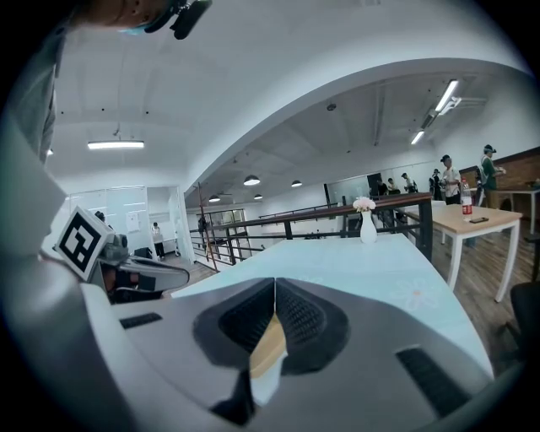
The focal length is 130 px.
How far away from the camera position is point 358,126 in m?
3.44

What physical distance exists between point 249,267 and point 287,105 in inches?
61.03

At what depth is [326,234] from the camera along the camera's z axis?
1.16 meters

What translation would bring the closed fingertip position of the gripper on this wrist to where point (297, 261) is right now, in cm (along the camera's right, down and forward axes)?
(13.7, 20.8, 58.9)

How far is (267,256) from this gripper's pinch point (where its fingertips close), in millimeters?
787

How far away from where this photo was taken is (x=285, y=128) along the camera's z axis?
356.3cm

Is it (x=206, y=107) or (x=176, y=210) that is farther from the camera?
(x=176, y=210)

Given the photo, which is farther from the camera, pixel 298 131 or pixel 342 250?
pixel 298 131

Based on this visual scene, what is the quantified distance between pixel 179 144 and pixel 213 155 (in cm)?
216.8

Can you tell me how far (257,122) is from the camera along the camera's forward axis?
137.2 centimetres

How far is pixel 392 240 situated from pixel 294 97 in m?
1.52

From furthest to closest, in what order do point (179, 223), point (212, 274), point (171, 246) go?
point (171, 246)
point (179, 223)
point (212, 274)

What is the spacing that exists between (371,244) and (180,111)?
392.9 cm

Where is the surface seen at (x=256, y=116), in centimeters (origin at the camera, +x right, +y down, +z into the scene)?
(-23.5, -125.0, 138.4)

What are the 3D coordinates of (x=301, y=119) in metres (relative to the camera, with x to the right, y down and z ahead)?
(0.794, -2.813, 3.202)

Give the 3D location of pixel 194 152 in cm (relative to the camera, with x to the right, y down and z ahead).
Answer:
(-205.1, -161.1, 277.2)

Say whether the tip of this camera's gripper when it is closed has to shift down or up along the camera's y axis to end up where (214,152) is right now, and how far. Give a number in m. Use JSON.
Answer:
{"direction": "up", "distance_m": 1.199}

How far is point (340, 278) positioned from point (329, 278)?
0.145ft

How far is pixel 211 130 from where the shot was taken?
7.107 feet

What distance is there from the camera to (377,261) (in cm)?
46.2

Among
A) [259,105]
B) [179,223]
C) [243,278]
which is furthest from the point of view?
[179,223]

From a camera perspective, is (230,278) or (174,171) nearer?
(230,278)

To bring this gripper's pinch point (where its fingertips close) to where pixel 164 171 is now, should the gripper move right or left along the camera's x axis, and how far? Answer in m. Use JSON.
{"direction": "left", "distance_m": 3.120}

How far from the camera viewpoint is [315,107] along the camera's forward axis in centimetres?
273.5

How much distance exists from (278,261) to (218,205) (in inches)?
228.78

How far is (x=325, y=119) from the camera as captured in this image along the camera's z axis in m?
3.20

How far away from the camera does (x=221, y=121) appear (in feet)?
6.30
